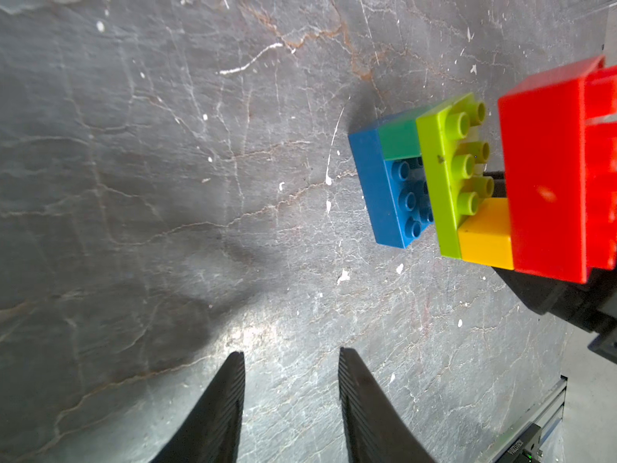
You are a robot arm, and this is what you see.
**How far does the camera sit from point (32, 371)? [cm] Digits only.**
7.2

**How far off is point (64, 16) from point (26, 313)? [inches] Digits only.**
3.2

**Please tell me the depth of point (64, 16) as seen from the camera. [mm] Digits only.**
67

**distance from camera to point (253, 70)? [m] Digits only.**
0.103

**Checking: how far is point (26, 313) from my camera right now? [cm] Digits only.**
7.0

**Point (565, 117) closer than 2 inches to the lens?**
Nope

